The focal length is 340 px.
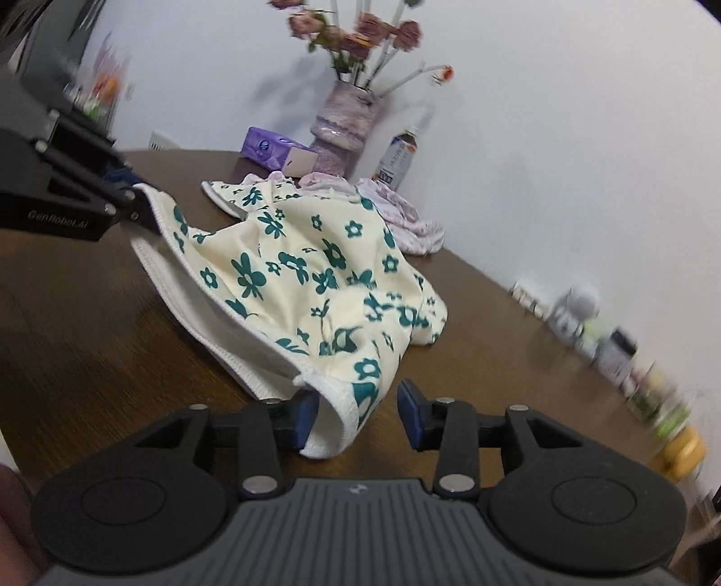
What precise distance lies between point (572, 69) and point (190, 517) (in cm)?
89.4

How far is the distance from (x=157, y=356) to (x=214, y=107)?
1.076 metres

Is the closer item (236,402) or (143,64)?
(236,402)

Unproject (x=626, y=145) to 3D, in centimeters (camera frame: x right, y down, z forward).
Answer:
(59.7, -35.7, 51.3)

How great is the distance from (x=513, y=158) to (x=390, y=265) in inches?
22.62

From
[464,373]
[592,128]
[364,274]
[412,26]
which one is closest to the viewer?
[364,274]

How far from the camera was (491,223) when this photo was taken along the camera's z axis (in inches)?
27.96

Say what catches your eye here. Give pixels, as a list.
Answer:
- garment (293,270)

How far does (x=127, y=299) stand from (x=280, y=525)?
22.9 cm

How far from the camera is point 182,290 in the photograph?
178mm

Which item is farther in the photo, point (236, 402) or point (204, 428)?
point (236, 402)

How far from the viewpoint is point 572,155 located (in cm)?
58.3

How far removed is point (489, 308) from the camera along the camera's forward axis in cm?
55.3

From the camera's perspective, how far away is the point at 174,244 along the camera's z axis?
16.4cm

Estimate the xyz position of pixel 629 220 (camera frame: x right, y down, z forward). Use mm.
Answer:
(609, -192, 563)

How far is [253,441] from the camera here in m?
0.072

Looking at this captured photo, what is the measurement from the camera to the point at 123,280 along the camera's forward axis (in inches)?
8.56

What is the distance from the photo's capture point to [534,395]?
0.373 m
